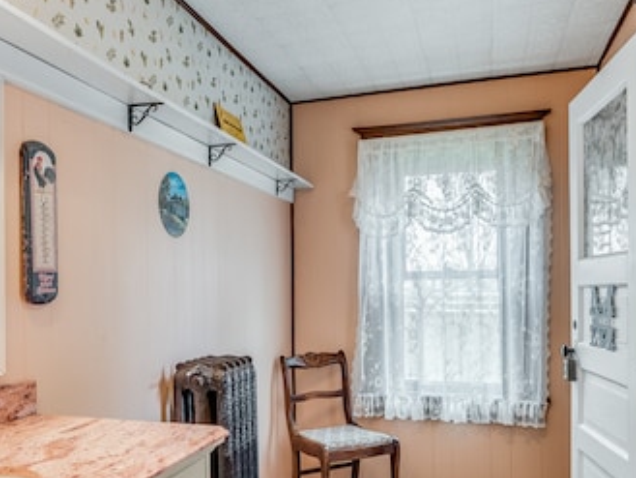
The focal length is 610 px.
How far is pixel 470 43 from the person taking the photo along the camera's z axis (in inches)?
123

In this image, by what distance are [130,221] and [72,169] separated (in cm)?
34

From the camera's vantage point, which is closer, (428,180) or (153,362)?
(153,362)

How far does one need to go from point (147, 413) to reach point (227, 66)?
5.52 feet

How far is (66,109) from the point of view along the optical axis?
1802 millimetres

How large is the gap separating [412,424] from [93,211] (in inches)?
95.7

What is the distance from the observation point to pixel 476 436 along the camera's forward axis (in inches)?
138

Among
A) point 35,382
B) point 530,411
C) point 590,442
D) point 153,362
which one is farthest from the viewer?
point 530,411

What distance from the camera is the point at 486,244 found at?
350 centimetres

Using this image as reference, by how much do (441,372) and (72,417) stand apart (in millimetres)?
2403

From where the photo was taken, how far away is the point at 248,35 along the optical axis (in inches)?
112

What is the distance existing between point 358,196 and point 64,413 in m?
2.34

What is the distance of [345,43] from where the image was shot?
3019 millimetres

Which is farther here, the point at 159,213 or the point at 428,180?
the point at 428,180

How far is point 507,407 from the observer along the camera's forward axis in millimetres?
3400

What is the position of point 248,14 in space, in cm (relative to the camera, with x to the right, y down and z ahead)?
(-30, -95, 263)

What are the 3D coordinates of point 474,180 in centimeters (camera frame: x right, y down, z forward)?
(86, -31, 353)

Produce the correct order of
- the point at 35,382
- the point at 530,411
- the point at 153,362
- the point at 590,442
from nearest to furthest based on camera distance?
the point at 35,382, the point at 153,362, the point at 590,442, the point at 530,411

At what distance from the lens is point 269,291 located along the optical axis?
346 centimetres

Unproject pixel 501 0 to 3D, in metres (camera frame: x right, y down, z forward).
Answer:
(0.74, -0.97, 2.66)

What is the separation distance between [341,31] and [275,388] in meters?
1.90

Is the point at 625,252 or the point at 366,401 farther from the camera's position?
the point at 366,401

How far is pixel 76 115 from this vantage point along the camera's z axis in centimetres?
184
